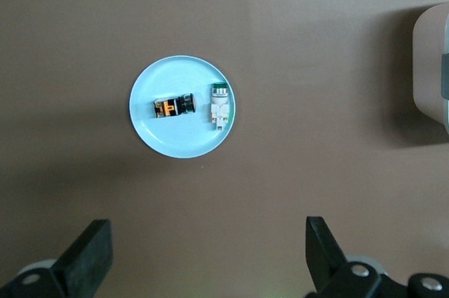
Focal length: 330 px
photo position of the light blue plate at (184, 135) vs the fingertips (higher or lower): higher
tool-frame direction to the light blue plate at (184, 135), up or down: down
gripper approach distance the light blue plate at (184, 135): 44 centimeters
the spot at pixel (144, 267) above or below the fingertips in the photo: below
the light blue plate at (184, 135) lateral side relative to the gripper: left
